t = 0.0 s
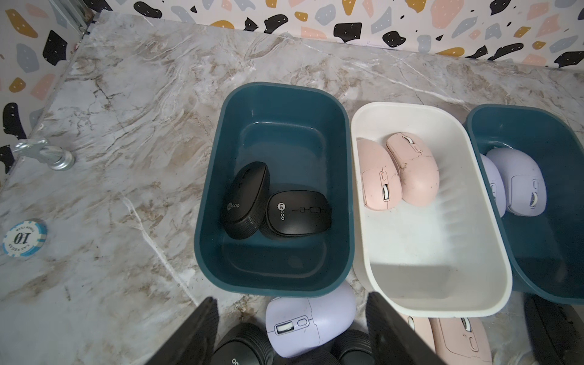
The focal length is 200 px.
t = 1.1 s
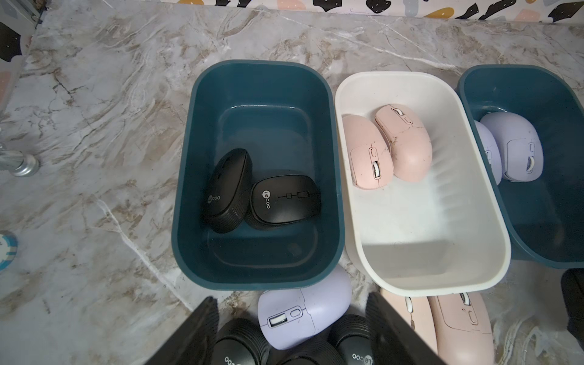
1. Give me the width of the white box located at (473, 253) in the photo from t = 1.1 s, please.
16.6 cm.
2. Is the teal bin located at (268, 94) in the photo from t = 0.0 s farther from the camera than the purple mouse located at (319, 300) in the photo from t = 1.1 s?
Yep.
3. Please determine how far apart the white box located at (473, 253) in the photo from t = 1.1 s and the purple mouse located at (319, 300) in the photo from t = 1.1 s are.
18.5 cm.
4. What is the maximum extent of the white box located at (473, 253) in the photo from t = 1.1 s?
24.6 cm.
